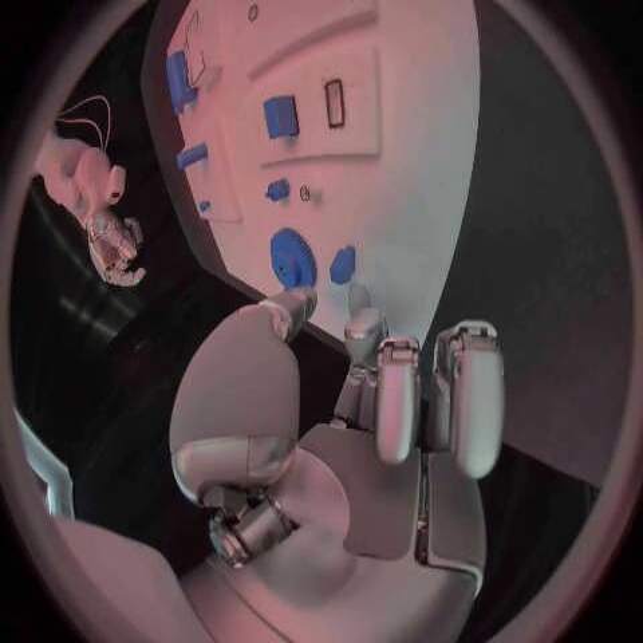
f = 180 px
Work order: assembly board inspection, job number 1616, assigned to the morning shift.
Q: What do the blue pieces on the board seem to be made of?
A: Plastic, by the look of it.
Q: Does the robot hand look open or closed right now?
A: Partly open, with fingers curled.
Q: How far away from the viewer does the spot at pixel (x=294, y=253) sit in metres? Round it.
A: Depth: 0.17 metres.
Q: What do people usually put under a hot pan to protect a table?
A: A trivet.
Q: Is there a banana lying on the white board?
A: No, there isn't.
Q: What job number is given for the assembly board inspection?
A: The job number is 1616.
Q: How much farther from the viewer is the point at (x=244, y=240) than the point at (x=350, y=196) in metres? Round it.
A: 0.12 metres, approximately.
